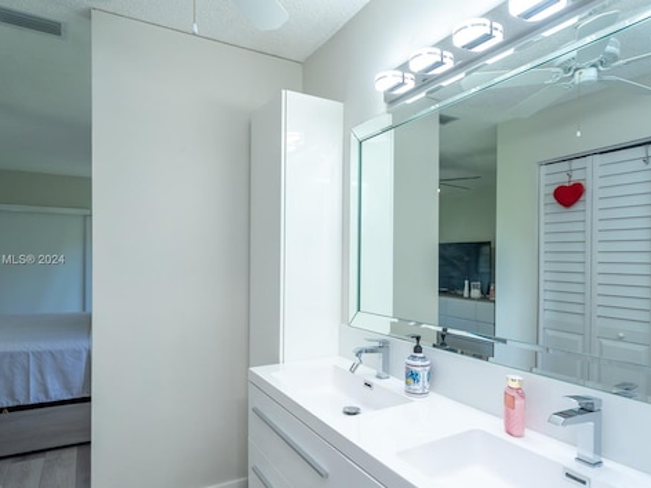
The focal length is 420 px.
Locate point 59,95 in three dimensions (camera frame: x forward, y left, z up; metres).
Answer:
(2.98, 1.86, 1.03)

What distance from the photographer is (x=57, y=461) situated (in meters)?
2.76

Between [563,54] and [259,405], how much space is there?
1.56 m

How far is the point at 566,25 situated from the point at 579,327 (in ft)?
2.70

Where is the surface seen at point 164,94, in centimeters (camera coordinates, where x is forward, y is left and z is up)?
(210, 79, 74)

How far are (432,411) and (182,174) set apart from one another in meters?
1.62

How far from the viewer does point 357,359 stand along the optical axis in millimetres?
1756

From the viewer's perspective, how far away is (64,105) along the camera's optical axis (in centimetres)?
316

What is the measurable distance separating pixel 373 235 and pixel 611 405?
1.13m

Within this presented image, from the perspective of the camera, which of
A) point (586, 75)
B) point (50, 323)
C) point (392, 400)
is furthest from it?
point (50, 323)

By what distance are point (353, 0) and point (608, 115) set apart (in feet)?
4.16

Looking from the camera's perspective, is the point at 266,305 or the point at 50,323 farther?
the point at 50,323

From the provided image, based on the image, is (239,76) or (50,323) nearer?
(239,76)

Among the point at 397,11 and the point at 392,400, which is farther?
the point at 397,11

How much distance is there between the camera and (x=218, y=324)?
86.6 inches

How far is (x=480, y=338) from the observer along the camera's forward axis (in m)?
1.35

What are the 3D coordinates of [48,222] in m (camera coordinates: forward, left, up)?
(5.27, 3.46, 0.26)

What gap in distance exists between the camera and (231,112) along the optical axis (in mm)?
2257

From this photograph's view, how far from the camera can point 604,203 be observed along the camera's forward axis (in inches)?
41.7

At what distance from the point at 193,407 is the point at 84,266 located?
4.23 m

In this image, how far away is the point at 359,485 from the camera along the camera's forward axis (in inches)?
40.3

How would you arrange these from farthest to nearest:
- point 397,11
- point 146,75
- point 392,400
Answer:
point 146,75
point 397,11
point 392,400

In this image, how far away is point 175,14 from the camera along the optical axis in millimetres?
1993
